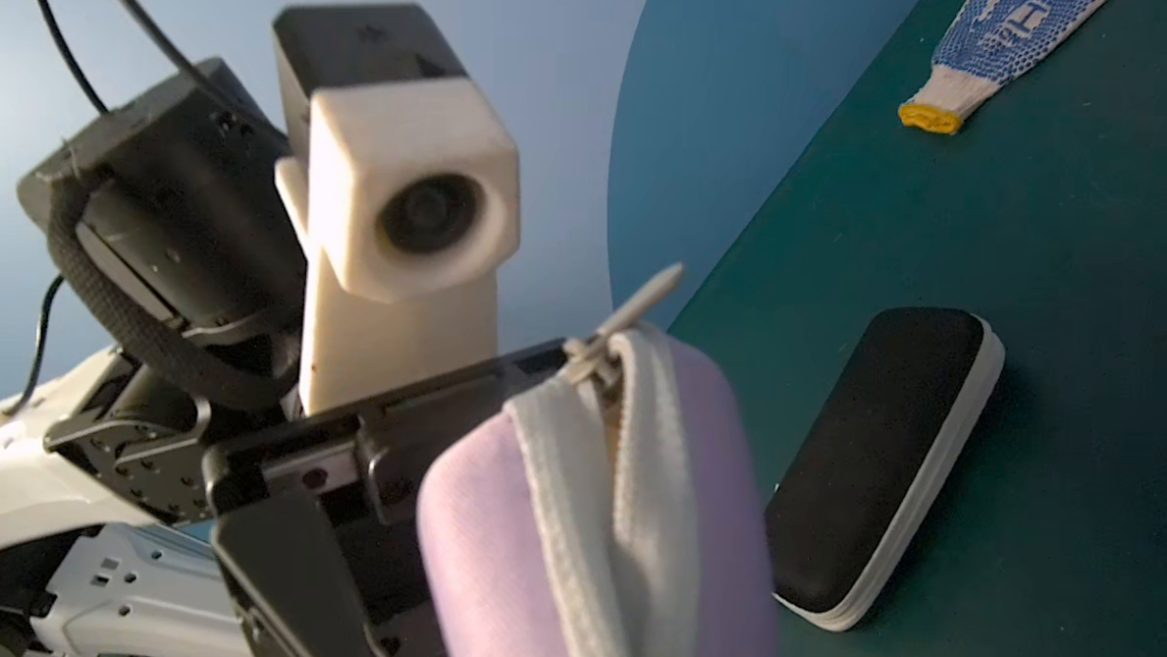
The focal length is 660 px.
[request] The black sleeve — real length? I need it in inches.
[reply] 6.9
[request] How broad is the black sleeve? I need it in inches.
[reply] 3.0
[request] Need depth of the black sleeve from the camera. I need it in inches.
[reply] 13.5
